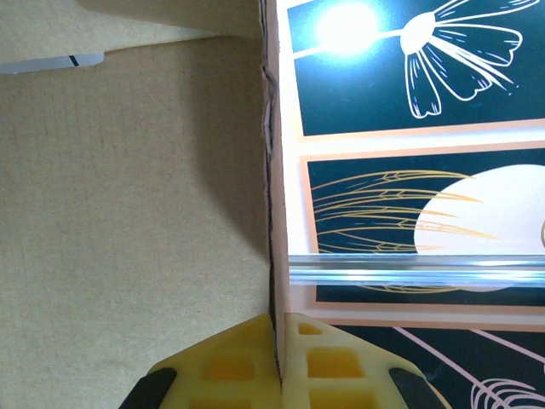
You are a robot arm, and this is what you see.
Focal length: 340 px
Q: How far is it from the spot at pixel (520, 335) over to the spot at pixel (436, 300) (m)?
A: approx 0.123 m
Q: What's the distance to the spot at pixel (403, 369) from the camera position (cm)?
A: I'd estimate 6.2 cm.
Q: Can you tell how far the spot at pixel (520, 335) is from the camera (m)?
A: I'd estimate 0.510 m.
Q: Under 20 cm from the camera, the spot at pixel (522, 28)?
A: Nope.
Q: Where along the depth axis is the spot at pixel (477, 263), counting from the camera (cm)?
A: The camera is 57.2 cm from the spot at pixel (477, 263).
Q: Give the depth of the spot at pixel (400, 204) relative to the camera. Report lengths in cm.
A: Somewhere near 52.0 cm.
